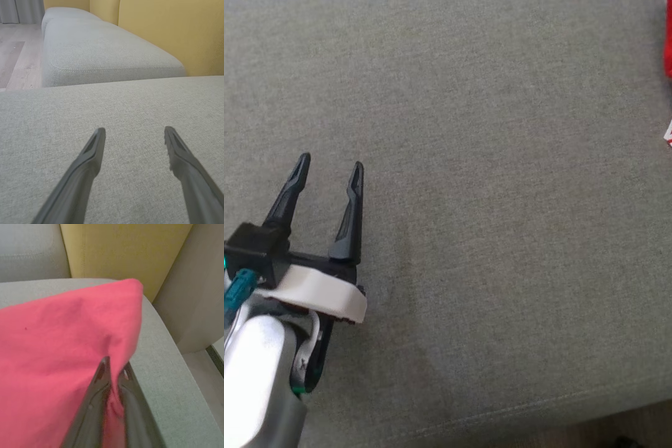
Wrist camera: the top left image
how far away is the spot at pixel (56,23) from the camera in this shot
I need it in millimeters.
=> Roughly 1051 millimeters
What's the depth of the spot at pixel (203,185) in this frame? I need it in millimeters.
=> Roughly 57 millimeters
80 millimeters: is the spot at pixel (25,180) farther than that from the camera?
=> Yes
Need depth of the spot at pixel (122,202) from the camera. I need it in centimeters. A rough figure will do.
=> Roughly 12 centimeters
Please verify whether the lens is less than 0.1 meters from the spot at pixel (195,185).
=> Yes
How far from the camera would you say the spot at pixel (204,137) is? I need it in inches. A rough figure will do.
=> Roughly 7 inches
